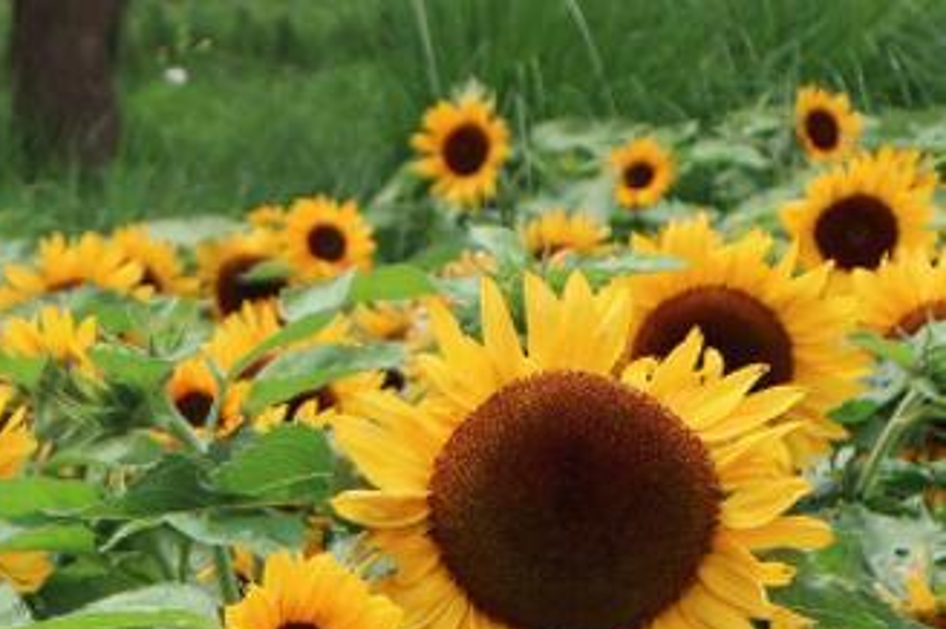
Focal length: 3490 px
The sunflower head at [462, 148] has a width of 0.09 m.
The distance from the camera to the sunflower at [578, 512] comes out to 1.24 m.
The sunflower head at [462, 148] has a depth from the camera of 3.15 m.
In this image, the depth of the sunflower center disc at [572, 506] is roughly 1.24 m.
